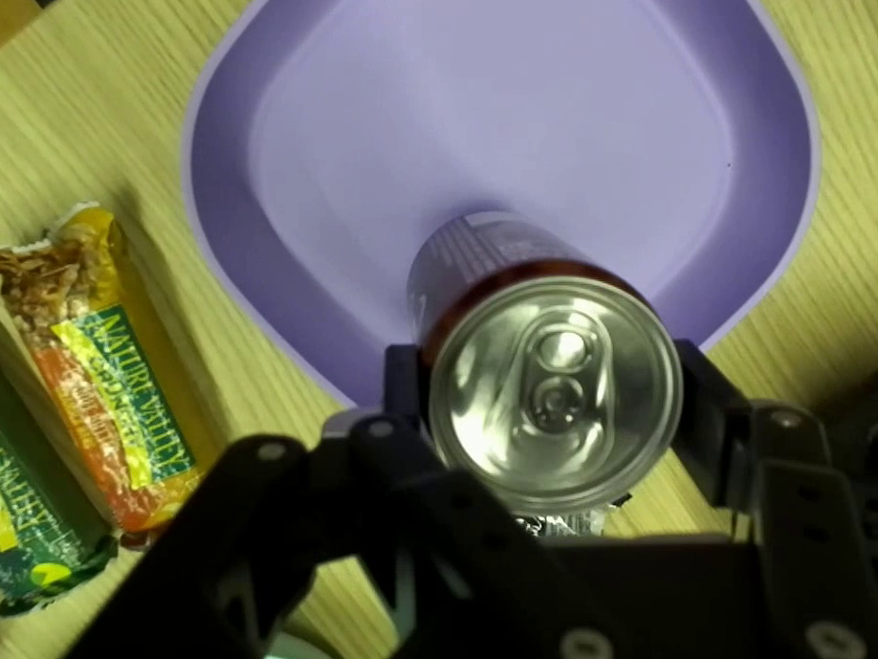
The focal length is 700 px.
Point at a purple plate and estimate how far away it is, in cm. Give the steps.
Location: (581, 98)
Edges: (185, 187), (815, 187)
Span in pixels = 815 - 185 = 630 px
Actual span ≈ 20.4 cm
Depth = focal length × actual span / span in pixels = 700 × 20.4 / 630 = 22.7 cm
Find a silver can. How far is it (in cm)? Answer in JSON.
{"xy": [547, 349], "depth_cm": 15.0}
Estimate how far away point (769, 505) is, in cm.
9.0
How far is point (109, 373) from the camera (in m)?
0.242
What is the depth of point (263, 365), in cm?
27.1
